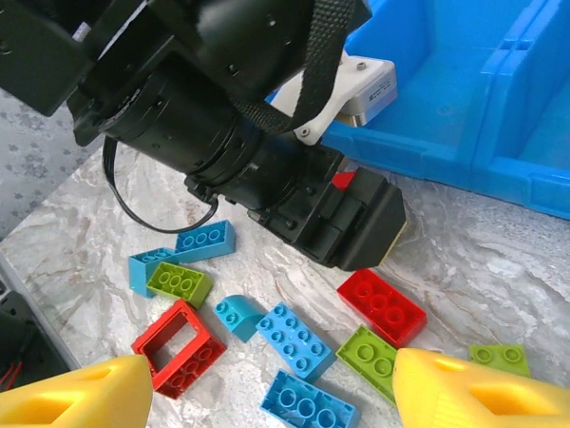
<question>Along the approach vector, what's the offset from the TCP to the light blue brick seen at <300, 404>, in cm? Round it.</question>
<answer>12cm</answer>
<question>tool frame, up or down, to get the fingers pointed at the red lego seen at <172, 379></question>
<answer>down</answer>
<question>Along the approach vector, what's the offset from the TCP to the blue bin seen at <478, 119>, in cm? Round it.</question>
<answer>21cm</answer>
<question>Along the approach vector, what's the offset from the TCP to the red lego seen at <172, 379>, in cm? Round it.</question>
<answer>16cm</answer>
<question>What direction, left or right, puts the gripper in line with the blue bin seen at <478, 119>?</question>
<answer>right</answer>
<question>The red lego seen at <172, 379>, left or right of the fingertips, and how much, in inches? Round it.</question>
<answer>left 3in</answer>
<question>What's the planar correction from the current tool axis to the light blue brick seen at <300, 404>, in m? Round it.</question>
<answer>right 0.02m, down 0.15m</answer>
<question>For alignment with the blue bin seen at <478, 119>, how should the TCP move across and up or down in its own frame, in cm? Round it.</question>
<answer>right 16cm, up 3cm</answer>
